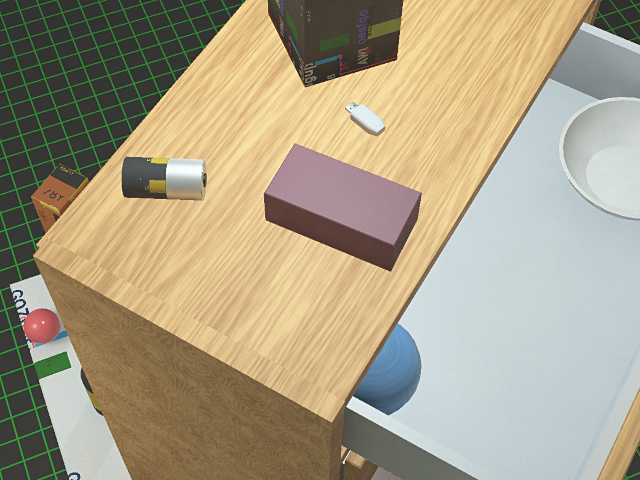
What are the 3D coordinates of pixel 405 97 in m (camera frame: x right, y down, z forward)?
(0.058, -0.097, 0.716)

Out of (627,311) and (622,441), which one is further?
(627,311)

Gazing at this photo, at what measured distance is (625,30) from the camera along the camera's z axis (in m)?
2.40

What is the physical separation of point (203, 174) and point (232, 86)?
89mm

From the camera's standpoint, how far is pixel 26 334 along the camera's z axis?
1156mm

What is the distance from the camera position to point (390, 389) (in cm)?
65.0

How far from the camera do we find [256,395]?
626 millimetres

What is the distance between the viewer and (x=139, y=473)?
96.8 centimetres

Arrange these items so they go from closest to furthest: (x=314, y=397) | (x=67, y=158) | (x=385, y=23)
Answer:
(x=314, y=397) → (x=385, y=23) → (x=67, y=158)

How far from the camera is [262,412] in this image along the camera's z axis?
64.4 centimetres

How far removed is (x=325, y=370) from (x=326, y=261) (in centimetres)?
7.3

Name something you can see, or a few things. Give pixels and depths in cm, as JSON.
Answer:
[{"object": "plug", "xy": [365, 119], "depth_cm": 69.5}, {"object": "battery", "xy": [164, 178], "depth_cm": 65.1}]

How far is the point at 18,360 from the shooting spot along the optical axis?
1958mm

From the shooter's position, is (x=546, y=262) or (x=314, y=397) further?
(x=546, y=262)

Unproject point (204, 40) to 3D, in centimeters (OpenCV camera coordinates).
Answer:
(-26.2, -45.2, 237.6)

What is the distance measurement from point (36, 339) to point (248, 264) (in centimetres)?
58.0

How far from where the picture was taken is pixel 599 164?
2.628ft

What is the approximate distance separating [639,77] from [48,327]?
682 mm
